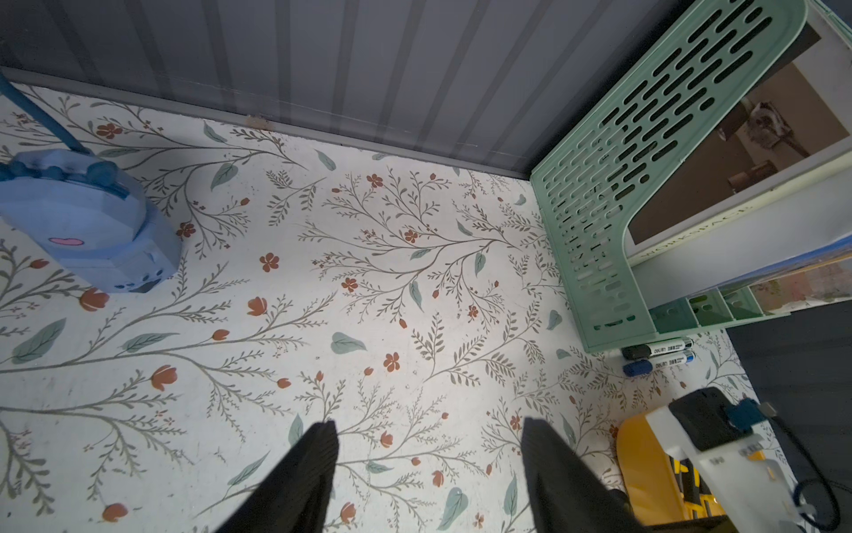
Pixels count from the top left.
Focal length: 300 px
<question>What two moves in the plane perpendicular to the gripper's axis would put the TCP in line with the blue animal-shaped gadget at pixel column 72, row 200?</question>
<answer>Shift 18.1 centimeters left and 4.7 centimeters up.</answer>
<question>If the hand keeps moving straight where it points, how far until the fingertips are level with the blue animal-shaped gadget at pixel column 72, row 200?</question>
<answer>8.9 centimeters.</answer>
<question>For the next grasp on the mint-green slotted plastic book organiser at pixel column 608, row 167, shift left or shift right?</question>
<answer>Should be right.</answer>
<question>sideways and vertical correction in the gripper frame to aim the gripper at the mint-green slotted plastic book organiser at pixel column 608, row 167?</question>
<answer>Shift 21.1 centimeters right and 2.8 centimeters up.</answer>
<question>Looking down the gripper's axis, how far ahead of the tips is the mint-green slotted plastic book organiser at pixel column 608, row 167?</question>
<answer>Looks like 29.2 centimeters.</answer>
